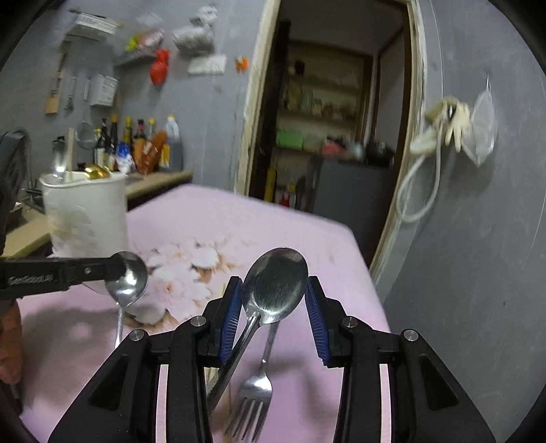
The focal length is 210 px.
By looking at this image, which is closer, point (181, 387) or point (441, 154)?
point (181, 387)

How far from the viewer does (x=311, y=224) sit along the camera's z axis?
45.6 cm

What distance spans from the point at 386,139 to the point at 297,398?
1.68 metres

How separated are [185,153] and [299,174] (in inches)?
55.99

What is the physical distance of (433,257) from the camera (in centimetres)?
64.0

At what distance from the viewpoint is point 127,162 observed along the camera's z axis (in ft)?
2.34

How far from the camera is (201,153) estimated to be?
84.1 centimetres

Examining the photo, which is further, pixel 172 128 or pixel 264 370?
pixel 172 128

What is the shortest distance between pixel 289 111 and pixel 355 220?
1.32 meters

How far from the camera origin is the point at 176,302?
201 millimetres

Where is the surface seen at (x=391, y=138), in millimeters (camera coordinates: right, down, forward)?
(855, -632, 1213)

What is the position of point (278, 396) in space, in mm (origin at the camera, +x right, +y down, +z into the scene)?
(6, 130, 123)

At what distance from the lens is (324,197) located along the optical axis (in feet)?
3.92

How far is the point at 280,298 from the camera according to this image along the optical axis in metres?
0.11

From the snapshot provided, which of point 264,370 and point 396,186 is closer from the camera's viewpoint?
point 264,370

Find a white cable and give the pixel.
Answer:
(436, 180)

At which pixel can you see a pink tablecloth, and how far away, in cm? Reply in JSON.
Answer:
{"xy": [307, 239], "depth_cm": 38.7}

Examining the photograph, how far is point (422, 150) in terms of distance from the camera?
59.9cm

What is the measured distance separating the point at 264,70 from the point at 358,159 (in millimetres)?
801

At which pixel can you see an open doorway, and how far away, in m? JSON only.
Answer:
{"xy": [334, 136], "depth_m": 1.909}
